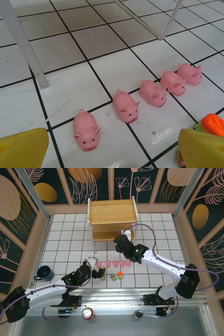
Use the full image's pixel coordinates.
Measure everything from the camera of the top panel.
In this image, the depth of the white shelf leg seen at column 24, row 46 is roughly 15.9cm.
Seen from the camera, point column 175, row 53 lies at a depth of 31.4cm.
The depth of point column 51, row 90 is 22.4cm.
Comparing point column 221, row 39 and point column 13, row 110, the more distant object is point column 221, row 39.
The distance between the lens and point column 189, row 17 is 42.2cm.
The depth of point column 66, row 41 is 29.8cm.
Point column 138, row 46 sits 31.4cm from the camera.
